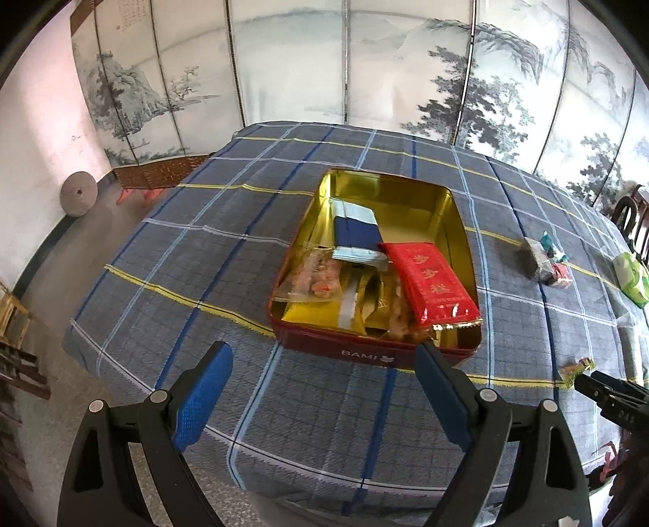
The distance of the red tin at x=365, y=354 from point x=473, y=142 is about 1.102 meters.
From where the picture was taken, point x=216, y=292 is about 0.258 meters away.
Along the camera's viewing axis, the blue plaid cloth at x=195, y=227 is 0.329 meters out.
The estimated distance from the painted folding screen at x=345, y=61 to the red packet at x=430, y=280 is 1.036 meters.
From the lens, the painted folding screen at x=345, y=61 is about 0.740 meters away.
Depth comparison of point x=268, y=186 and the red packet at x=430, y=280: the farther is point x=268, y=186.
